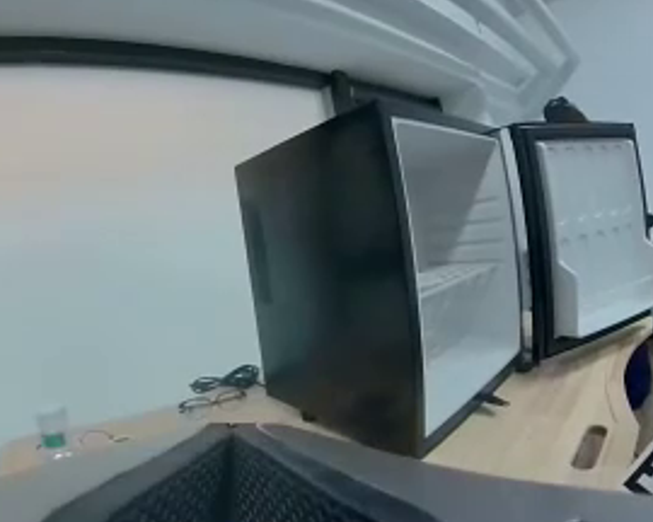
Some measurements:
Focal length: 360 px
**Which one is closer up, pixel (105, 511) or pixel (308, 20)?**
Pixel (105, 511).

**Which one is closer up, pixel (54, 136) or pixel (267, 8)?**
Pixel (54, 136).

**Which one is closer up, pixel (296, 102) or pixel (93, 158)?**
Pixel (93, 158).

**Please give distance of pixel (267, 8) from pixel (54, 136). Measure in centimeters.**
77.7 cm.

**Tell me the distance from the viewpoint to pixel (1, 61). Measure in centimeters.**
69.2 cm.

